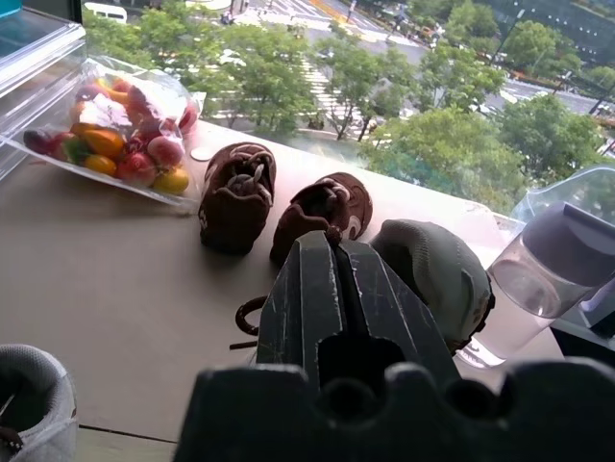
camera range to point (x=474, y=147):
93.0 cm
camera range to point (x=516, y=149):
92.7 cm
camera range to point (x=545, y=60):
82.3 cm
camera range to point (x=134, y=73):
44.5 cm
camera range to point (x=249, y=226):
36.1 cm
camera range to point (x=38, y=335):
26.2 cm
